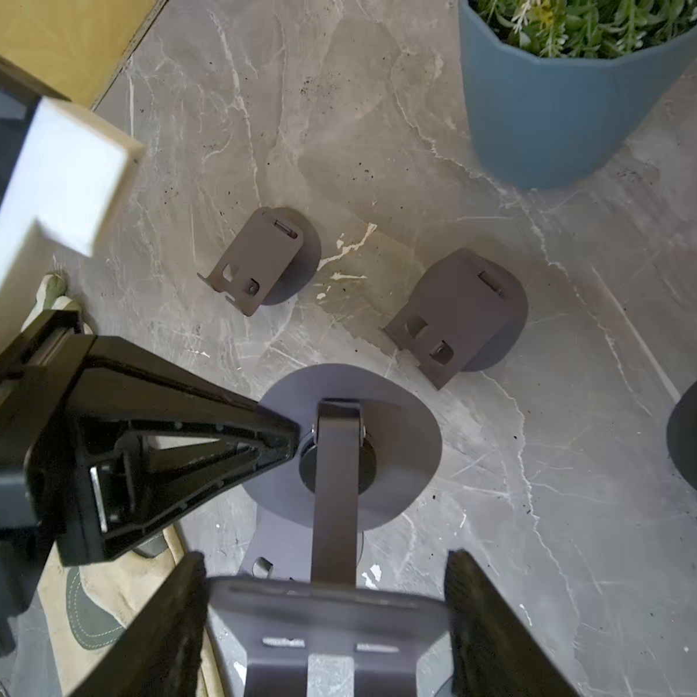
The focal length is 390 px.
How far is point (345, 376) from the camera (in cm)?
14.3
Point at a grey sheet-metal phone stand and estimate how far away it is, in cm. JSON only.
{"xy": [457, 325], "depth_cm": 27.8}
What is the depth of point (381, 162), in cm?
34.3
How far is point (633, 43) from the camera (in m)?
0.20
